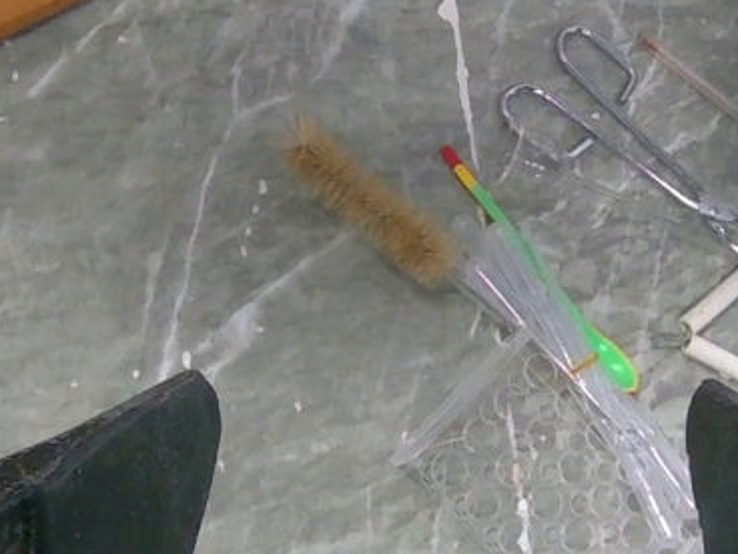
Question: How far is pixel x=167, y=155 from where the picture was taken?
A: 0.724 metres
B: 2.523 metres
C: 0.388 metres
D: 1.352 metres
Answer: C

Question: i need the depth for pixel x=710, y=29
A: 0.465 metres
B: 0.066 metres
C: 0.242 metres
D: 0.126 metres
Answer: A

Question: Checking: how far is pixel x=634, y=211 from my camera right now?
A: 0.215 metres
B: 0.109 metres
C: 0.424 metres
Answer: C

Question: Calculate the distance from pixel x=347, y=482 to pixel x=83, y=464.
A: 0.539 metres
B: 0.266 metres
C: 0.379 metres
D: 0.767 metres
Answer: B

